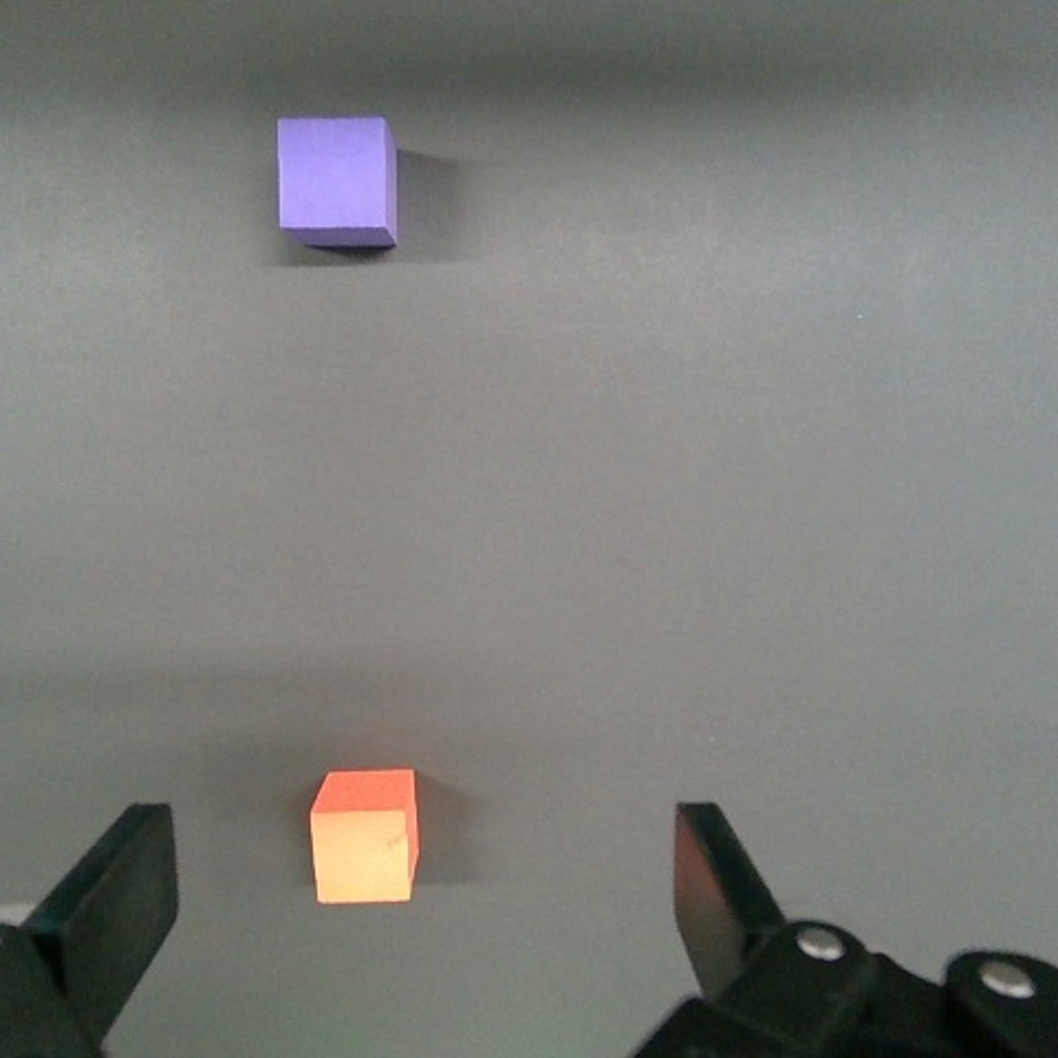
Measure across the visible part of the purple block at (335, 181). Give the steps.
True size ≈ 6.6 cm
Endpoints: (278, 181), (395, 181)
Size in the image = 395 - 278 = 117 px
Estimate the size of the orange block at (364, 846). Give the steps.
True size ≈ 8.2 cm
Endpoints: (364, 772), (364, 902)
Size in the image = 902 - 772 = 130 px
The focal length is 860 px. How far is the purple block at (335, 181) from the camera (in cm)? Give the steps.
Distance from the camera = focal length * true size / size in the image = 860 * 6.6 / 117 = 48.5 cm
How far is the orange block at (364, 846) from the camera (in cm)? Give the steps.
Distance from the camera = focal length * true size / size in the image = 860 * 8.2 / 130 = 54.2 cm
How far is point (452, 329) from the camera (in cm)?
54.8
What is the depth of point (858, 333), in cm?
54.0
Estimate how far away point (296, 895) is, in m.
0.612
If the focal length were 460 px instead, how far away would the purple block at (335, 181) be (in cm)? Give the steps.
Distance from the camera = focal length * true size / size in the image = 460 * 6.6 / 117 = 25.9 cm
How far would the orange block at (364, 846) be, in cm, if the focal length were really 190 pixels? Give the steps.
Distance from the camera = focal length * true size / size in the image = 190 * 8.2 / 130 = 12.0 cm
